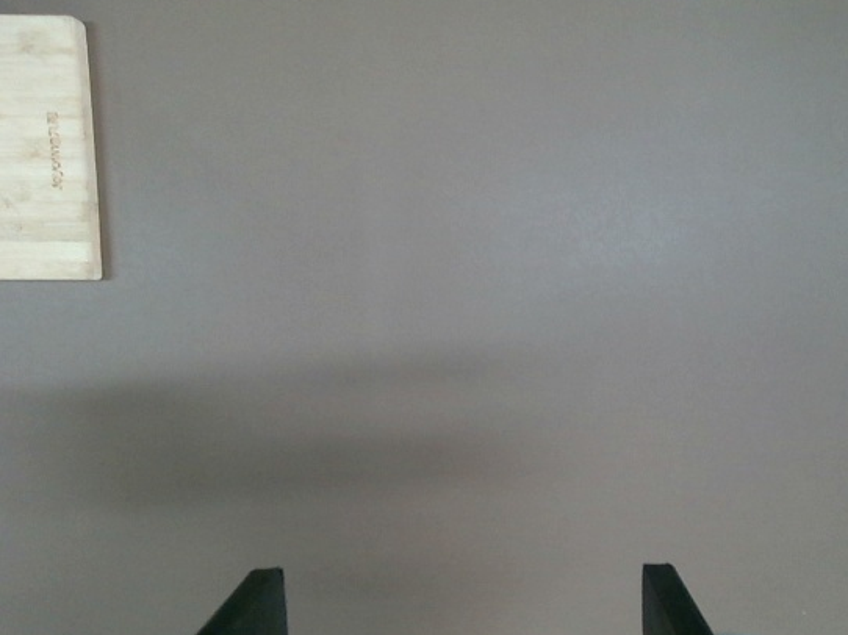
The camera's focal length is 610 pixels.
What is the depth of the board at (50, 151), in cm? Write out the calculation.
Actual size ≈ 24.1 cm
Endpoints: (50, 16), (50, 279)
Apparent size = 279 − 16 = 263 px
Distance from the camera = focal length × actual size ÷ apparent size = 610 × 24.1 ÷ 263 = 55.9 cm
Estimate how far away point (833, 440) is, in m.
0.596
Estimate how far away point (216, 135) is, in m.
0.574
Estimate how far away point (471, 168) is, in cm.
57.3
